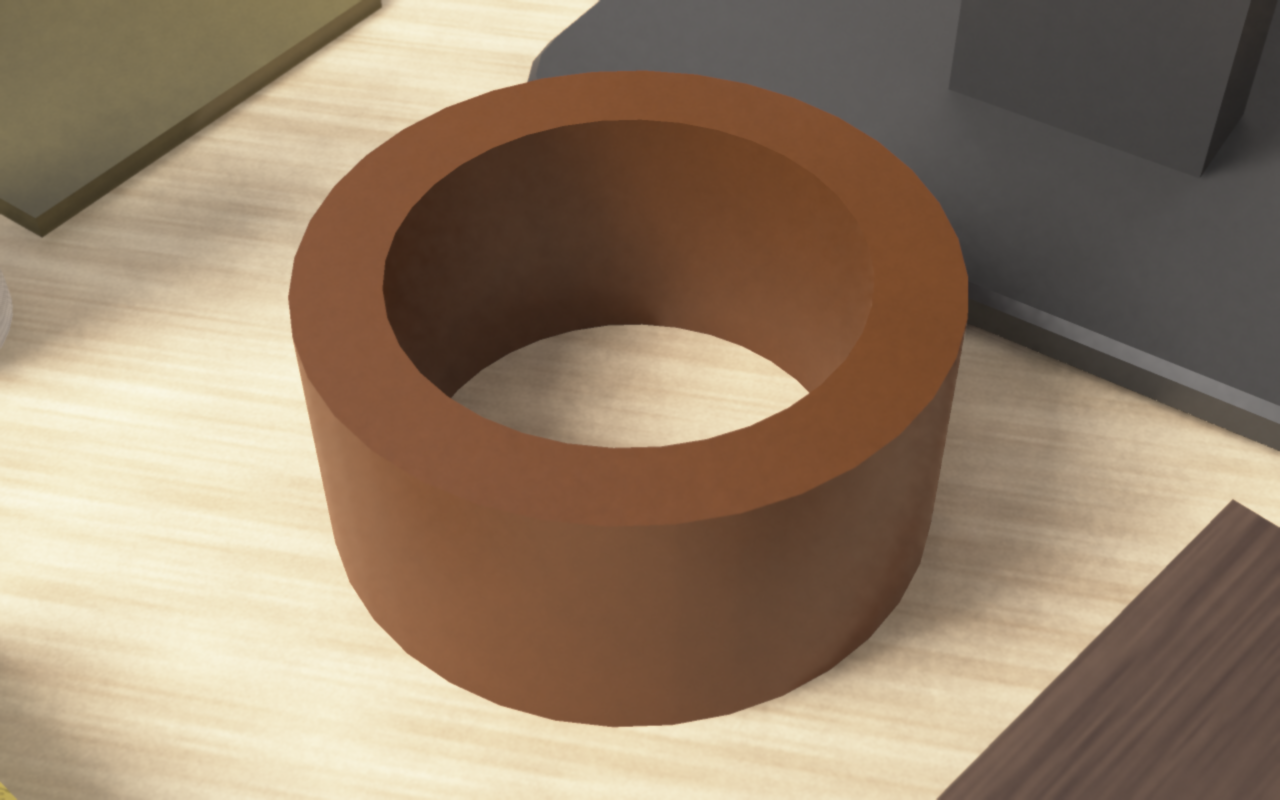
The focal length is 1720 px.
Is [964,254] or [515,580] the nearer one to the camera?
[515,580]

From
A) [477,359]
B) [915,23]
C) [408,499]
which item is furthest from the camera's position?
[915,23]

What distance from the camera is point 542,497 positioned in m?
0.235

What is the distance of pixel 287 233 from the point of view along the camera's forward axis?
0.348 meters

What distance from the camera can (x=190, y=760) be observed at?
0.262 meters

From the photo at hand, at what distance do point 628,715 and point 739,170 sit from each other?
0.095 meters

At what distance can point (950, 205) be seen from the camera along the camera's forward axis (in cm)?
33.6

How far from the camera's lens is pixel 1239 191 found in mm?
338

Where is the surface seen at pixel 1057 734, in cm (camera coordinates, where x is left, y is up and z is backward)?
(-4.6, -3.7, -19.2)

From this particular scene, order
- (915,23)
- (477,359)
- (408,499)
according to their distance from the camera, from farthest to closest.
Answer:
(915,23) > (477,359) > (408,499)

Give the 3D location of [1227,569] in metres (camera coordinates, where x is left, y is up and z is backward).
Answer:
(-0.071, -0.020, -0.208)

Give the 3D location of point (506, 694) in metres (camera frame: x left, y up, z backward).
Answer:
(0.021, -0.045, -0.265)

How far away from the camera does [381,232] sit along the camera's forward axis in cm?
27.4

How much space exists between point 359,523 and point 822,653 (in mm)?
74

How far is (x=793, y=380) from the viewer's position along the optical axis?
1.042ft

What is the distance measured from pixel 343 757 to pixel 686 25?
0.189 metres

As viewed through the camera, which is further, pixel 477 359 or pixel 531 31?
pixel 531 31

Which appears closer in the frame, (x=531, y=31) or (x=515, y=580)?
(x=515, y=580)

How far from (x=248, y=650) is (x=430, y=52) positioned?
167mm

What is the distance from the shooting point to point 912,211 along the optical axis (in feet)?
0.907

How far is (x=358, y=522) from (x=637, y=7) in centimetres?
16.8

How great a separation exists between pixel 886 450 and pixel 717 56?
154 millimetres

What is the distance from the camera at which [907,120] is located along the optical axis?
0.355 meters
